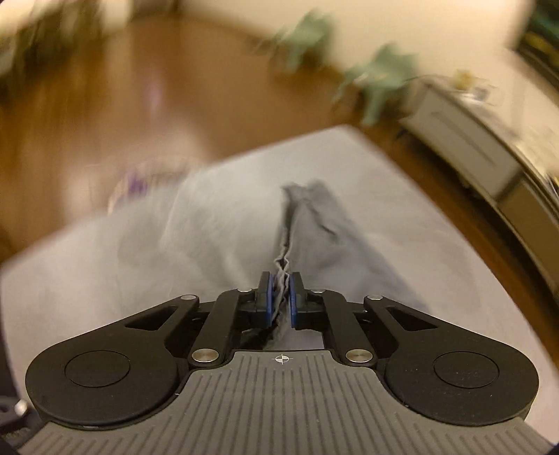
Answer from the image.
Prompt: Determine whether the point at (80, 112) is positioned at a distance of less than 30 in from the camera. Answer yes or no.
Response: No.

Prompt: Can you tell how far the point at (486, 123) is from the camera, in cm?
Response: 72.2 cm.

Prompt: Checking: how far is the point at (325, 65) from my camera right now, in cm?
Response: 158.0 cm.

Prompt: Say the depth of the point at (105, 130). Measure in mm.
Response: 908 mm.

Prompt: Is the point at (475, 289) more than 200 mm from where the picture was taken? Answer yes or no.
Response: Yes.

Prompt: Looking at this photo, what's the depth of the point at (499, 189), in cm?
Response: 78.9 cm.

